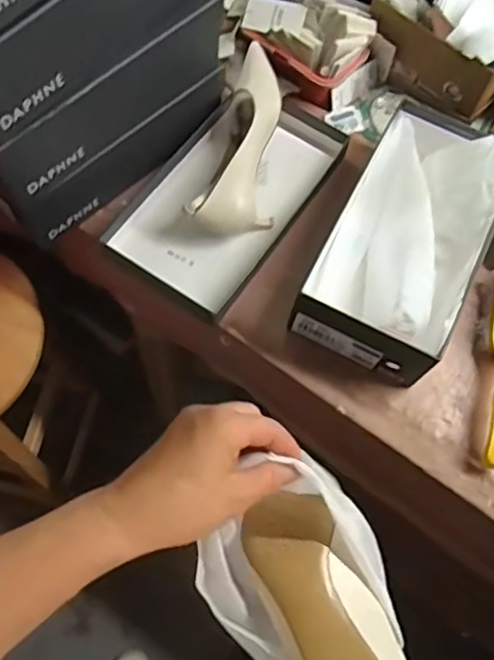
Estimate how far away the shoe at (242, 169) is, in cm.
73.0
